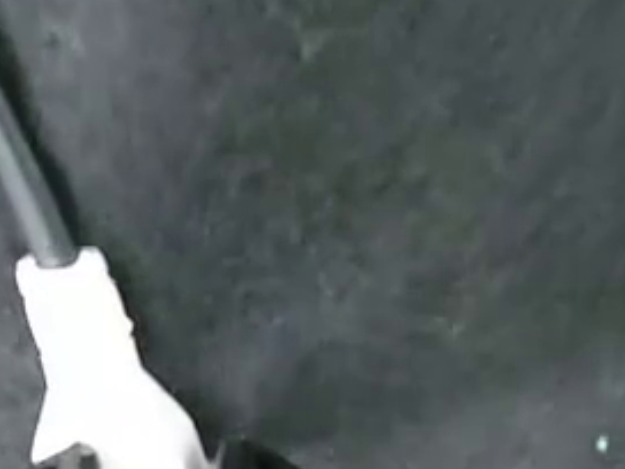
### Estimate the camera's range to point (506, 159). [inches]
4.0

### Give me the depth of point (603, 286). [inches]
4.4

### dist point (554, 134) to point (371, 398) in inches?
1.5

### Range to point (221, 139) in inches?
3.9

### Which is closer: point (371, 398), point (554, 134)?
point (554, 134)

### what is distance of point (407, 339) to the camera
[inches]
4.6

